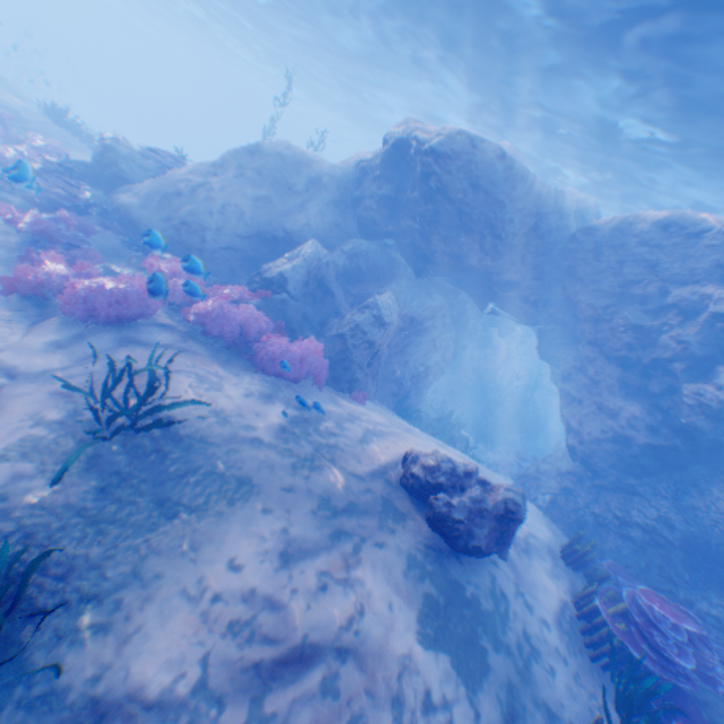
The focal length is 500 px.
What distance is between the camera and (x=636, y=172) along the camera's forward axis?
20.1 m

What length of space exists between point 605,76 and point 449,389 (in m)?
12.5

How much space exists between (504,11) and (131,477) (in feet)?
51.2

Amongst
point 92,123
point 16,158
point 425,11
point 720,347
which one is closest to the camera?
point 720,347

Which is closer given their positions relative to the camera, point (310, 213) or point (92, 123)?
point (310, 213)

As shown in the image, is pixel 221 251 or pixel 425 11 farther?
pixel 425 11

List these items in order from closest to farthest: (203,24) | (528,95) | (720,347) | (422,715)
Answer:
(422,715)
(720,347)
(528,95)
(203,24)

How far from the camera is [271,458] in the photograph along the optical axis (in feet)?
23.7

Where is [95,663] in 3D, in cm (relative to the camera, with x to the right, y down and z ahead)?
(-230, 259, 475)

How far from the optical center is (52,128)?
20.6 meters

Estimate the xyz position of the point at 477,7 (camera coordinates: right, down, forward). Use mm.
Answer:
(3572, -10947, 14464)

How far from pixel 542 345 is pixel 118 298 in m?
13.1

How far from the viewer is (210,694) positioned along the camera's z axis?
15.8 ft

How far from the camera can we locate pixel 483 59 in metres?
17.7

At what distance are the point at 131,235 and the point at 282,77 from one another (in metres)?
39.5

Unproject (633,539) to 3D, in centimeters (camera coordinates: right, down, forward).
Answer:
(598, 384, 1110)

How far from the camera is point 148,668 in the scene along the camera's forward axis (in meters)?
4.82

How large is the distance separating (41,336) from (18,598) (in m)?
4.84

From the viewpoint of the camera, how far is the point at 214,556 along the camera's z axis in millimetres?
5737

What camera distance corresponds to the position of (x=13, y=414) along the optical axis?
6.94 m

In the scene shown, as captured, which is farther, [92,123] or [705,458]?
[92,123]

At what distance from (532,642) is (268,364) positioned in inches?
241

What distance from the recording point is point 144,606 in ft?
17.0
